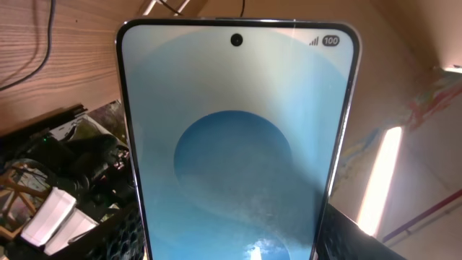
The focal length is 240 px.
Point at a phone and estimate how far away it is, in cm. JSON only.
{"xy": [236, 85], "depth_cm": 7.1}
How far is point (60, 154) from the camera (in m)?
0.45
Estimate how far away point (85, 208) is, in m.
0.45
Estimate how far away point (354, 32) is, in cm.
6.6
